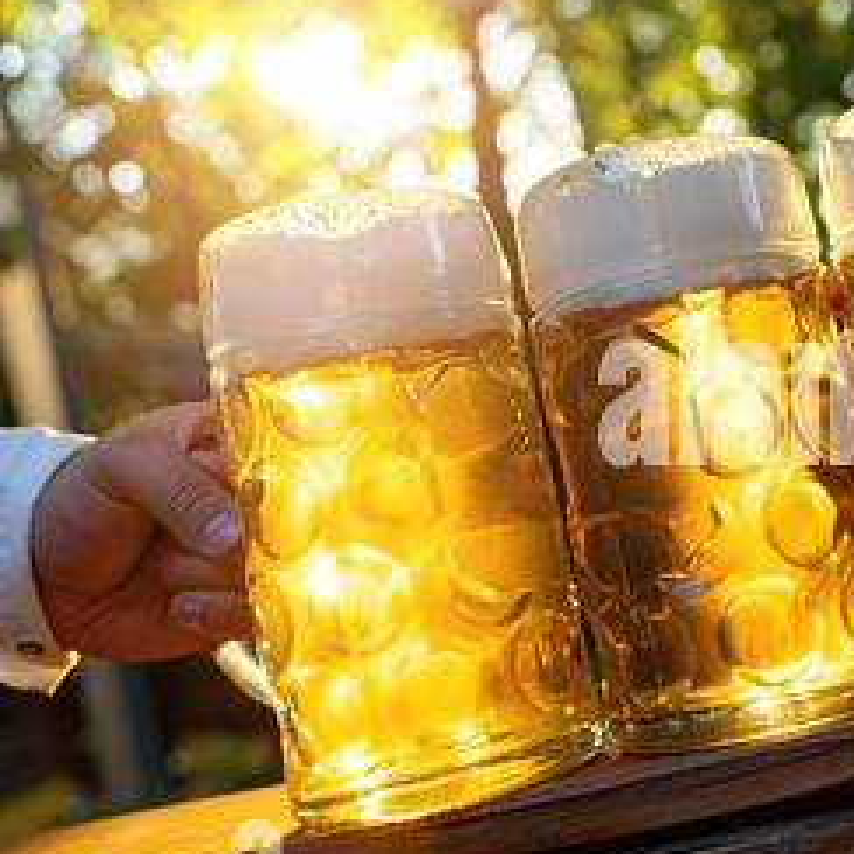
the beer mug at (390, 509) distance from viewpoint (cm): 80.6
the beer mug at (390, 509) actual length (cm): 19.3
